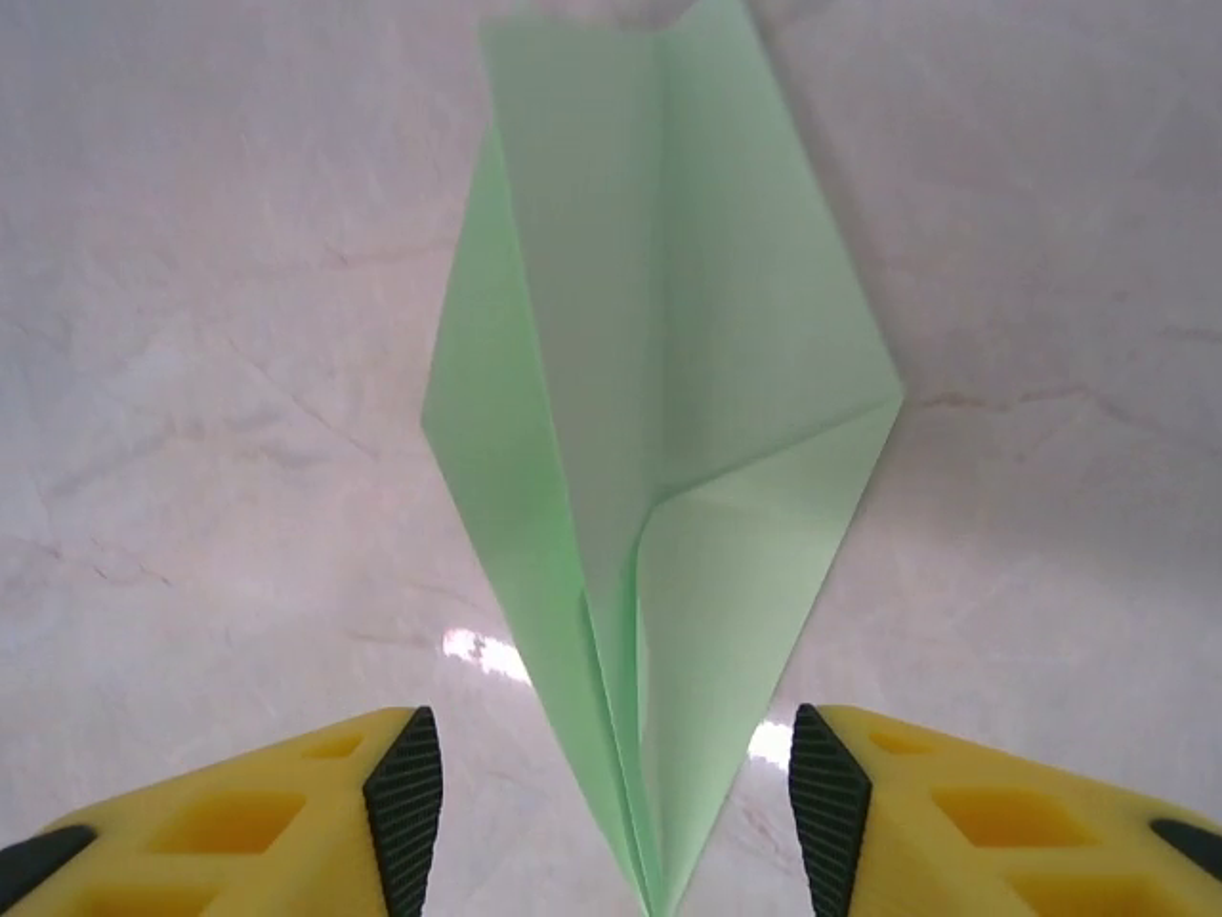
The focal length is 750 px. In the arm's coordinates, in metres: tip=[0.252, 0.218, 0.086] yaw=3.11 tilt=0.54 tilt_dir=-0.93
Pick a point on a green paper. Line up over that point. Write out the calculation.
Green paper: at (663, 400)
Where the gripper would land: (733, 607)
Gap right in the image ≈ -0.014 m
Gap up in the image ≈ 0.045 m
Image right, in the arm's axes = (cos(yaw), sin(yaw)) = (cos(3.11), sin(3.11)) = (-1.000, 0.032)
Image up, in the arm's axes = (-sin(yaw), cos(yaw)) = (-0.032, -1.000)
Move = gap right × image right + gap up × image up = -0.014 × (-1.000, 0.032) + 0.045 × (-0.032, -1.000) = (0.013, -0.045) m
Goal = tip + move = (0.252, 0.218) + (0.013, -0.045) = (0.265, 0.173) m
Distance to move = √(0.013² + (-0.045)²) = 0.047 m
Already lined up (within 0.02 m)? 0.047 ≥ 0.02, so no
